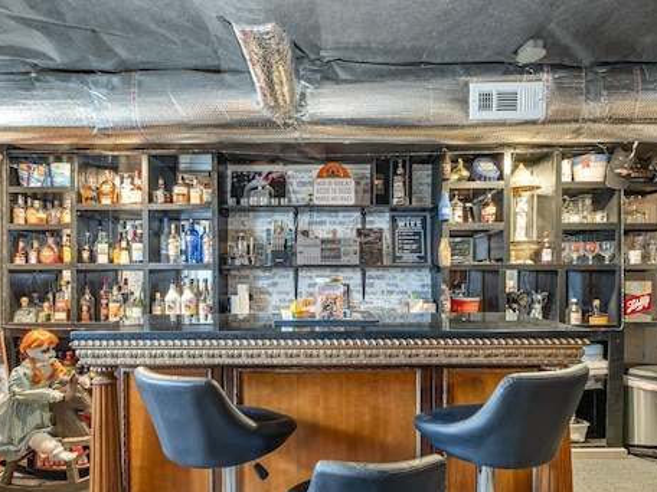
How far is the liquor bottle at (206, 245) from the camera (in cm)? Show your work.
Edge pixels: (206, 221), (207, 263)
True span ~ 35.5 cm
Span in pixels = sqrt((207 - 206)**2 + (263 - 221)**2) = 42 px
Focal length ~ 520 px
Distance from the camera = focal length * true span / span in pixels = 520 * 35.5 / 42 = 439.5 cm
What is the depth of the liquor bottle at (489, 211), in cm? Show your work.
Edge pixels: (489, 195), (488, 223)
True span ~ 22.7 cm
Span in pixels = sqrt((489 - 488)**2 + (223 - 195)**2) = 28 px
Distance from the camera = focal length * true span / span in pixels = 520 * 22.7 / 28 = 421.6 cm
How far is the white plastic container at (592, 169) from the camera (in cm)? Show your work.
Edge pixels: (572, 168), (606, 167)
True span ~ 27.3 cm
Span in pixels = sqrt((606 - 572)**2 + (168 - 167)**2) = 34 px
Distance from the camera = focal length * true span / span in pixels = 520 * 27.3 / 34 = 417.5 cm
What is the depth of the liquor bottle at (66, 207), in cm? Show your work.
Edge pixels: (65, 194), (65, 224)
True span ~ 24.3 cm
Span in pixels = 224 - 194 = 30 px
Distance from the camera = focal length * true span / span in pixels = 520 * 24.3 / 30 = 421.2 cm
